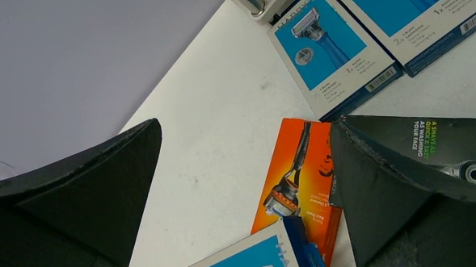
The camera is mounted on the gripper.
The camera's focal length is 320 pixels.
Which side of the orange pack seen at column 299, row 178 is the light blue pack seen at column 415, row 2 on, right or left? right
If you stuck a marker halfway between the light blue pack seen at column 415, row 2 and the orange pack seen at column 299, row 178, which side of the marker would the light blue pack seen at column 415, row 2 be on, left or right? right
